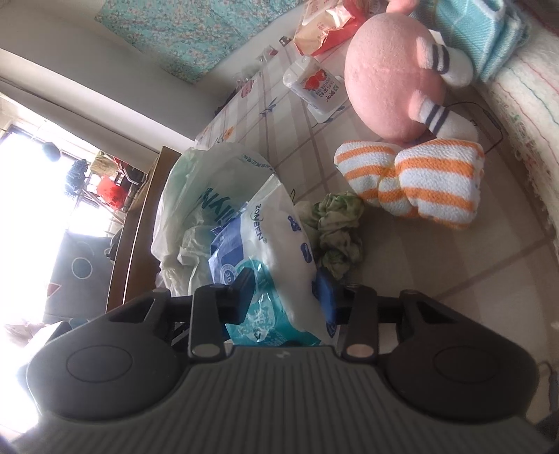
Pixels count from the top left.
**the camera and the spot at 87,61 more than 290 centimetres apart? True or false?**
false

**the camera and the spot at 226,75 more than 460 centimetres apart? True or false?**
false

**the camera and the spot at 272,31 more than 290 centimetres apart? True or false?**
false

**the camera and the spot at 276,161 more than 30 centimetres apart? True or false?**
true

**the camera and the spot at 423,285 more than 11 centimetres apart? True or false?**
true

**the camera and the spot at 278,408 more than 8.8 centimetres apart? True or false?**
false

